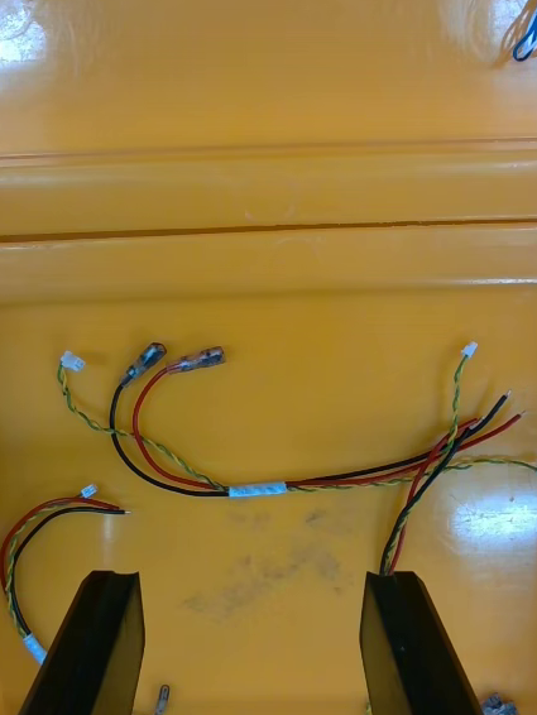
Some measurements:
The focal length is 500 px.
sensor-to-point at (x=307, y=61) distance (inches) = 6.2
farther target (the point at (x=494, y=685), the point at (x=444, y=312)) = point at (x=494, y=685)
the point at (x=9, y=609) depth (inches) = 9.1
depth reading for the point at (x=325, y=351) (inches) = 7.5
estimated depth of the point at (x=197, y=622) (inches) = 9.4
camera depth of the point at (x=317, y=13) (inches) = 6.0
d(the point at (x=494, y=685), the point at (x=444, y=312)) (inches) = 8.0
